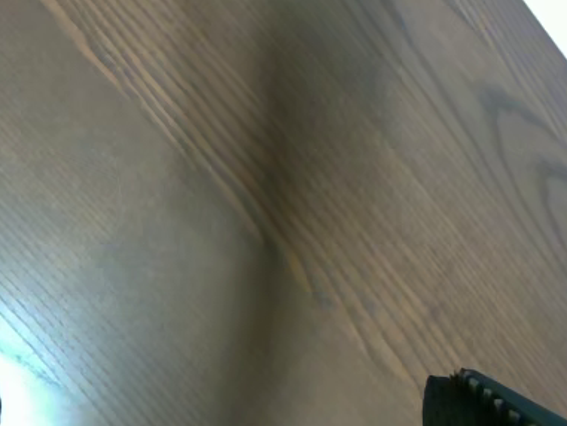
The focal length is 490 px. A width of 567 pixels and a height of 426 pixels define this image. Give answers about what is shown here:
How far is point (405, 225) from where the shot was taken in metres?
0.442

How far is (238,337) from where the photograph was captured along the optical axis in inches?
14.94

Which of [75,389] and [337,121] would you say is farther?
[337,121]

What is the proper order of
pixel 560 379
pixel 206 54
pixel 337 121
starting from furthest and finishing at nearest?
pixel 560 379 > pixel 337 121 > pixel 206 54

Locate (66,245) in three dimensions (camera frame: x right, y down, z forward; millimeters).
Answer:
(-159, 23, 334)

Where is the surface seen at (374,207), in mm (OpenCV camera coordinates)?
(76, -4, 431)

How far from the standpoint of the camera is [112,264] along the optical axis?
1.134 feet

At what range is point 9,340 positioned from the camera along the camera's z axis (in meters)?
0.316

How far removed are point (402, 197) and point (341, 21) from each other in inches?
6.32

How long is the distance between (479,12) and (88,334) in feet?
1.477

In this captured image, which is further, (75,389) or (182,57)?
(182,57)

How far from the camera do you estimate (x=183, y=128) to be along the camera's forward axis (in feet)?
1.219

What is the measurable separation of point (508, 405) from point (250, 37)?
14.34 inches

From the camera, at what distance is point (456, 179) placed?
0.465 metres

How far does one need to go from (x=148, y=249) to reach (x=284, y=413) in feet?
0.569

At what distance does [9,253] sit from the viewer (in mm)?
319

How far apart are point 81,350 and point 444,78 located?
0.389 m

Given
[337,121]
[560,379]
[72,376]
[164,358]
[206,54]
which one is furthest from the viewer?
[560,379]

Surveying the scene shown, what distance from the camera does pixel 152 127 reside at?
36.2cm

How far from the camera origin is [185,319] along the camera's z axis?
1.194ft

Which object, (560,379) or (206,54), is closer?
(206,54)

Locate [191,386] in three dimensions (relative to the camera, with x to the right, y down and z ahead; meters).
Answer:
(-0.072, 0.134, 0.363)

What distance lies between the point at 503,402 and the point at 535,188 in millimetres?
462
